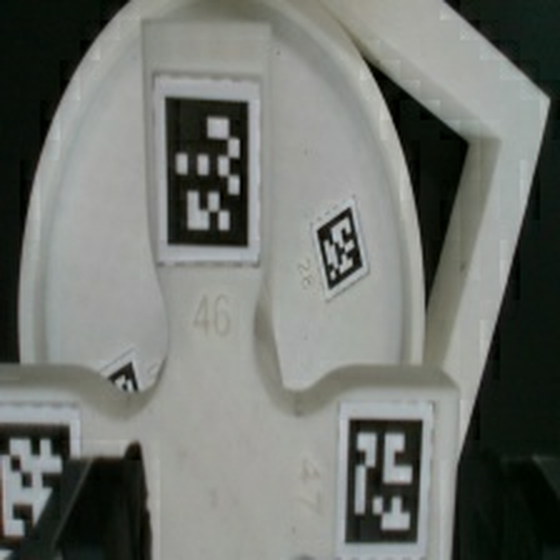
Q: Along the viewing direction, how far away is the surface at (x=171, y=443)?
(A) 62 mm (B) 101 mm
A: (B) 101 mm
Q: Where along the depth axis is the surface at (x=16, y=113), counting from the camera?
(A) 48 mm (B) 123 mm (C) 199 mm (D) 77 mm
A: (C) 199 mm
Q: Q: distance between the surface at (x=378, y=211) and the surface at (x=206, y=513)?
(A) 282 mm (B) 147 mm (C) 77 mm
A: (B) 147 mm
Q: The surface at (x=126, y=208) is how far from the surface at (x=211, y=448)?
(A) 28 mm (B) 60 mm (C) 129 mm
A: (C) 129 mm
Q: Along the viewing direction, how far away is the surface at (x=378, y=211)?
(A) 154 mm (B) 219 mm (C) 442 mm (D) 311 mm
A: (B) 219 mm
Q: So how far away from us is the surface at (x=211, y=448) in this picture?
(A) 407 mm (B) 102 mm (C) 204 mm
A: (B) 102 mm
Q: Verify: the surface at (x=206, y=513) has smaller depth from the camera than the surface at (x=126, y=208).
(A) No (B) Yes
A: (B) Yes
